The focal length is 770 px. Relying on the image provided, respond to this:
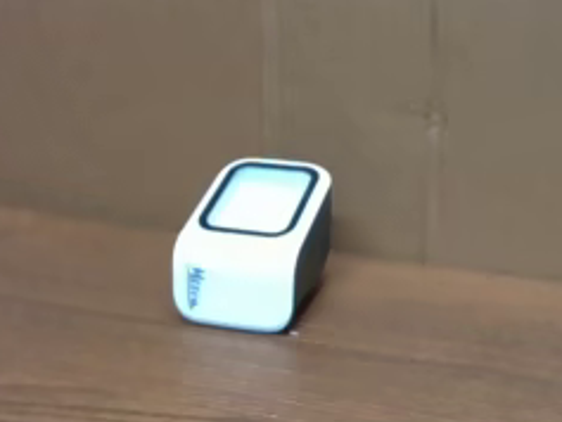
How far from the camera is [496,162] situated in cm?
59.1

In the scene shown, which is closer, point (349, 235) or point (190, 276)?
point (190, 276)

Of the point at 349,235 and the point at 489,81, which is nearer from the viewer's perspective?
the point at 489,81

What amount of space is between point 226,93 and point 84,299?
209mm

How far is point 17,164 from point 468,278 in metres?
0.457

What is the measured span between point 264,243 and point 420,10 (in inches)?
8.42

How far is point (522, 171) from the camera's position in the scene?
0.583 metres

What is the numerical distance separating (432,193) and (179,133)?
23.4 centimetres

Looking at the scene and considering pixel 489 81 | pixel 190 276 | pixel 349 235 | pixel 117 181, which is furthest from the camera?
pixel 117 181

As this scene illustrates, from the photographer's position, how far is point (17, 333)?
0.553 m

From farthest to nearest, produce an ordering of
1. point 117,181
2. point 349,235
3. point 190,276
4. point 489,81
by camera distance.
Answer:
point 117,181 > point 349,235 > point 489,81 > point 190,276

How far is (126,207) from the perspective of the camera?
762 mm

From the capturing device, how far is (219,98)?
0.682 m

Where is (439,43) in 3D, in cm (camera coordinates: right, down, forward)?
(12.1, -12.5, 58.4)

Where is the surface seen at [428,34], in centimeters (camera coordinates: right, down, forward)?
(11.2, -13.2, 58.6)

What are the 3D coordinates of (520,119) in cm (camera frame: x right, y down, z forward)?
(18.2, -7.0, 57.3)

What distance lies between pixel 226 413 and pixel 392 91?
29.4 centimetres

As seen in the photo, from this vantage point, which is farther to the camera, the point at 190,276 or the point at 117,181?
the point at 117,181

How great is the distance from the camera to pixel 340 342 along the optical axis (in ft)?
1.703

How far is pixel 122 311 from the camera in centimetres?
57.9

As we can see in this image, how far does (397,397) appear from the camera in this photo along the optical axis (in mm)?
451

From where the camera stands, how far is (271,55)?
25.51 inches

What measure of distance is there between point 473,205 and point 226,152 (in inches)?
8.72
